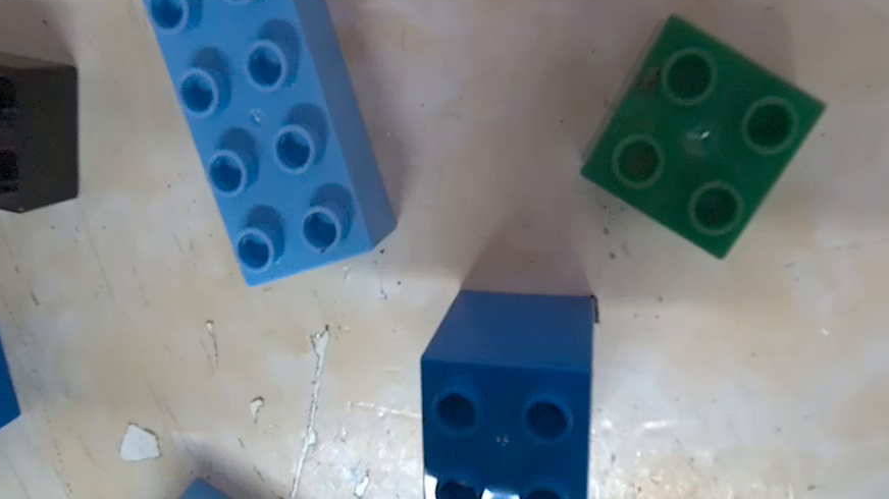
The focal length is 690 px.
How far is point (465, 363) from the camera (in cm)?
12.6
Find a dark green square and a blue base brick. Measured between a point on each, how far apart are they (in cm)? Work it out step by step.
Dark green square: pixel (721, 136), depth: about 12.8 cm
Blue base brick: pixel (504, 370), depth: about 12.5 cm
Difference across the image: about 5.7 cm
Depth difference = 12.8 - 12.5 = 0.3 cm
Straight-line distance = sqrt(difference across the image^2 + depth difference^2) = sqrt(5.7^2 + 0.3^2) = 5.7 cm
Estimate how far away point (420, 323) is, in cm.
16.9
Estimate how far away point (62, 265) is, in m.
0.186
